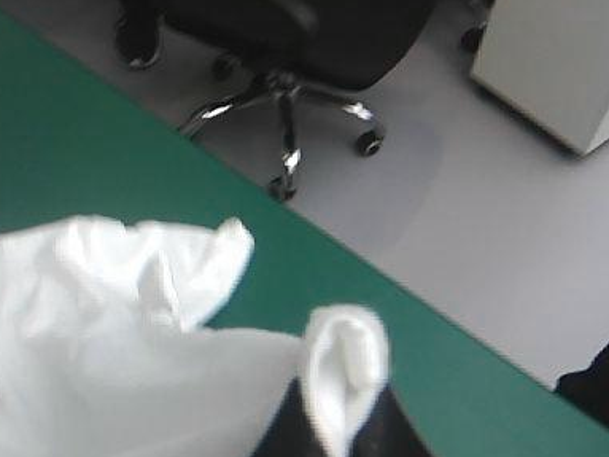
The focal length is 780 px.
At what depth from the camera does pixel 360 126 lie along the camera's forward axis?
1.96m

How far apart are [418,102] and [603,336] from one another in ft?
2.54

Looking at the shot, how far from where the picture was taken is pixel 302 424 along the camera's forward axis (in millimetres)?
101

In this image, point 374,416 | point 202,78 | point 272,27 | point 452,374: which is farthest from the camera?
point 202,78

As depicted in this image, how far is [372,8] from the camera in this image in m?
1.58

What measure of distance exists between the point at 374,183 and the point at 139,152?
1.16 metres

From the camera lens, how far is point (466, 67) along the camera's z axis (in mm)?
2171

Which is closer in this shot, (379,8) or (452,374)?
(452,374)

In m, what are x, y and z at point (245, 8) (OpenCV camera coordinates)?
(-0.110, -0.414, 1.485)

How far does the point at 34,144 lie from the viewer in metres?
0.72

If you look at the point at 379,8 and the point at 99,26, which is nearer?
the point at 379,8

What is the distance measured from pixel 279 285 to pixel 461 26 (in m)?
1.84

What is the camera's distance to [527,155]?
6.420ft

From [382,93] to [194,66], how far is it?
1.662 ft

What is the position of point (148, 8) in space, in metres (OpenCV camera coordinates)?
(-0.410, -0.579, 2.093)

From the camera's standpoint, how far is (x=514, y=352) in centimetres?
155.6

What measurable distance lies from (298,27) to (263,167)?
507 mm

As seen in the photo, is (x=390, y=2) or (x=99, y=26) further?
(x=99, y=26)

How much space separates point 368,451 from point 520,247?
5.650 ft

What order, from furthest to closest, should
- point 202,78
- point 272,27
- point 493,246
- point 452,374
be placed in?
point 202,78
point 493,246
point 272,27
point 452,374

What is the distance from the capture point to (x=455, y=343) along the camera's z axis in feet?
2.05

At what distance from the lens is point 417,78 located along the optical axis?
2.11 meters

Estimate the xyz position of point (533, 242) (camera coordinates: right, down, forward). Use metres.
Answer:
(0.517, 0.032, 1.760)
